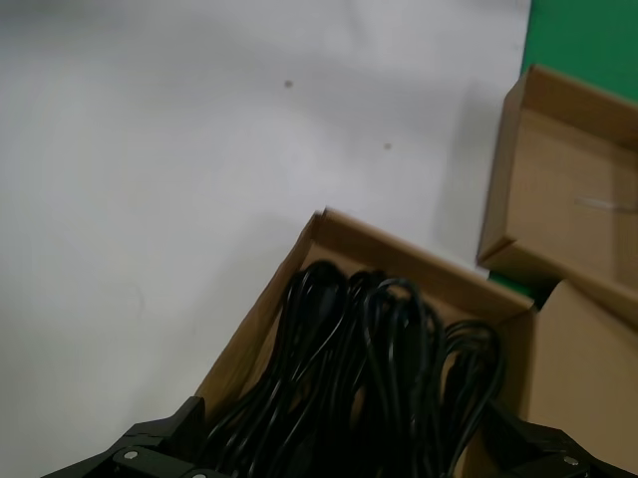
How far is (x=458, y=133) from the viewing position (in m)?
0.435

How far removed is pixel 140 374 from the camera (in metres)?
0.274

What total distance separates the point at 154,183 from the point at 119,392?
174 millimetres

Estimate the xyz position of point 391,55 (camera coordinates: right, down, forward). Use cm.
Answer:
(8.5, -22.7, 47.3)

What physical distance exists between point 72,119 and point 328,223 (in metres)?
0.263

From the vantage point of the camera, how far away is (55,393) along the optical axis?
0.261m

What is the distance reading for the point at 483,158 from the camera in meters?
0.424

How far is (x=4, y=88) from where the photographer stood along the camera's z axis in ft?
1.185

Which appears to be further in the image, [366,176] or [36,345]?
[366,176]

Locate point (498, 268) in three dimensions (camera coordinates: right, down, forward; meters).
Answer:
(0.162, 0.024, 0.354)

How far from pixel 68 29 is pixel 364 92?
32.1 cm

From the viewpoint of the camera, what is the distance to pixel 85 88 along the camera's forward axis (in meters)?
0.376

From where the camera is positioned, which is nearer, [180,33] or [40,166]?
[40,166]

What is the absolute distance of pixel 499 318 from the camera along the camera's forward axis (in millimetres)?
324

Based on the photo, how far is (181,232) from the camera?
0.328 meters

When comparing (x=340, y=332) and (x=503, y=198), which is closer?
(x=340, y=332)

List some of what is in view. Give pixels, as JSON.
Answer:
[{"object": "cables", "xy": [369, 367]}]

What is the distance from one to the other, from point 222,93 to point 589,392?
0.420 metres
